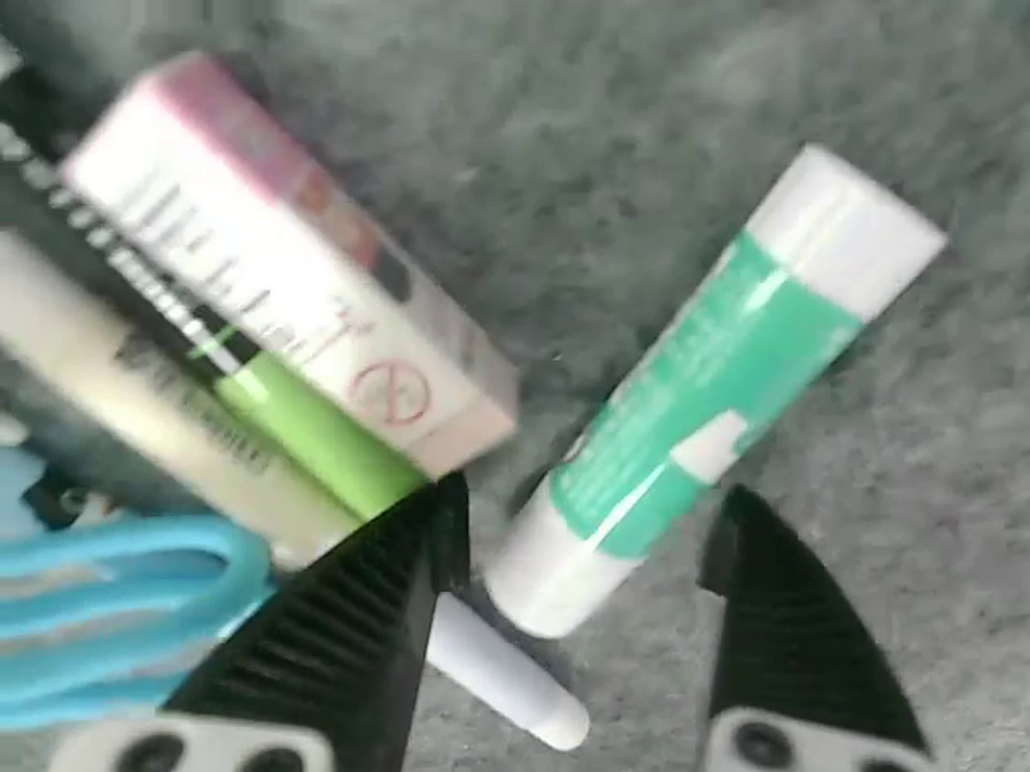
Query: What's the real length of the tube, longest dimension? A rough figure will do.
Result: 0.08m
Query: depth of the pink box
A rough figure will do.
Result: 0.09m
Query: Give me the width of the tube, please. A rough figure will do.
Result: 0.02m
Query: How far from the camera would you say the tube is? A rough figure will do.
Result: 0.10m
